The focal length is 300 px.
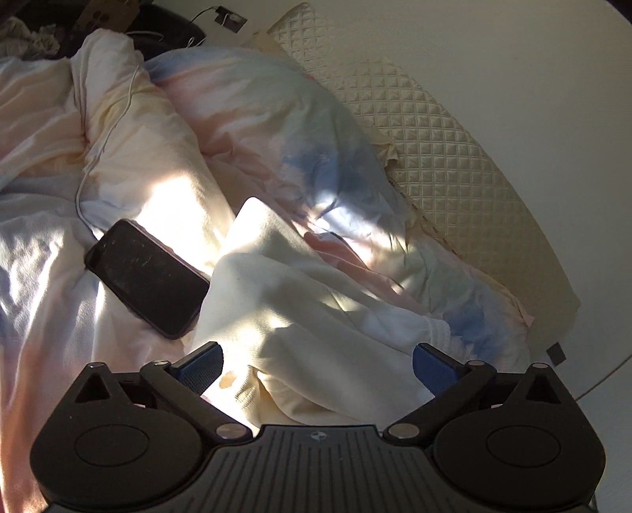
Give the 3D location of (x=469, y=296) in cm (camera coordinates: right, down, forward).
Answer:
(39.2, 5.5, 70.1)

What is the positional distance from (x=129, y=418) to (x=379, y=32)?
1.20 metres

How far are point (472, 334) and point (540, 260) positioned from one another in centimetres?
52.4

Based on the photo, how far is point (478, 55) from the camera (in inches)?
28.71

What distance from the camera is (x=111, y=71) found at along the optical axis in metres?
0.27

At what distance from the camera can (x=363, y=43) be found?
78.3cm

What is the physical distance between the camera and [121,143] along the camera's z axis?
23.1 cm

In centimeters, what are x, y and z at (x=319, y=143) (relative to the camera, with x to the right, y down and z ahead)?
(-0.2, -23.2, 48.1)

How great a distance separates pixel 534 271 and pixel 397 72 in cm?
87.5

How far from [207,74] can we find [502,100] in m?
0.97

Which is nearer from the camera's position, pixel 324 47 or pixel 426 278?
pixel 426 278

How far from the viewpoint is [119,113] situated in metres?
0.24

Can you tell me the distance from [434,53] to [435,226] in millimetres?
657

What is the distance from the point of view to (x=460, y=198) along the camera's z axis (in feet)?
2.96

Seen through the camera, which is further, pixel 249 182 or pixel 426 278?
pixel 426 278

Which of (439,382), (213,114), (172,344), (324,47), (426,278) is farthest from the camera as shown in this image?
(324,47)

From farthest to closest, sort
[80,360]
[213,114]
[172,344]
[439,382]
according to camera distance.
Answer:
[213,114] > [172,344] > [80,360] > [439,382]

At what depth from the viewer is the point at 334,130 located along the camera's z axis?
0.50 meters

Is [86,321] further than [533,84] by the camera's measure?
No

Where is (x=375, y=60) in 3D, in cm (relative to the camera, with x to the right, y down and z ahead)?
(19.0, -73.8, 80.1)

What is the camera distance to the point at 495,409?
62mm

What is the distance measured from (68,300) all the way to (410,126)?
99.9 cm

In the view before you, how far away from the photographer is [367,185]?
58.1 cm
